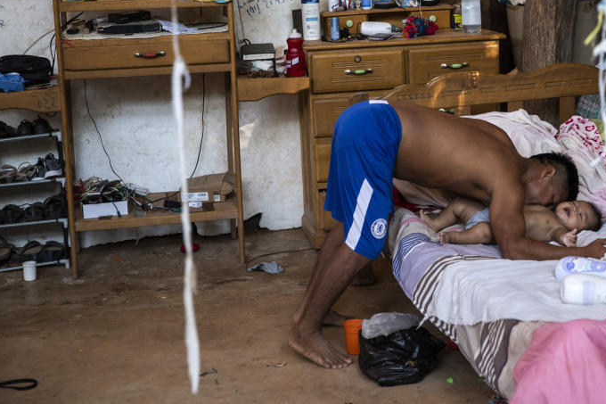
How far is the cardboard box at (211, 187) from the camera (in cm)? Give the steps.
Edges: (189, 192), (235, 184)
Actual size ≈ 24.9 cm
Size in the image = sqrt((235 - 189)^2 + (192 - 184)^2) = 47 px
Focal length ≈ 830 px
Depth = focal length * actual size / size in the image = 830 * 24.9 / 47 = 439.7 cm
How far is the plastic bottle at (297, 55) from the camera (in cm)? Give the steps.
Edges: (293, 29), (296, 77)
Actual size ≈ 24.2 cm
Size in the image = sqrt((296 - 293)^2 + (77 - 29)^2) = 48 px
Depth = focal length * actual size / size in the image = 830 * 24.2 / 48 = 418.5 cm
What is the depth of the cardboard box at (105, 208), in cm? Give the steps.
Edges: (82, 212), (128, 207)
Actual size ≈ 23.5 cm
Size in the image = sqrt((128 - 82)^2 + (212 - 207)^2) = 46 px
Depth = focal length * actual size / size in the image = 830 * 23.5 / 46 = 424.0 cm
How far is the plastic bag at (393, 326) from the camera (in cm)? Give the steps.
Edges: (360, 329), (418, 319)
Actual size ≈ 21.6 cm
Size in the image = sqrt((418 - 360)^2 + (329 - 319)^2) = 59 px
Depth = focal length * actual size / size in the image = 830 * 21.6 / 59 = 303.9 cm
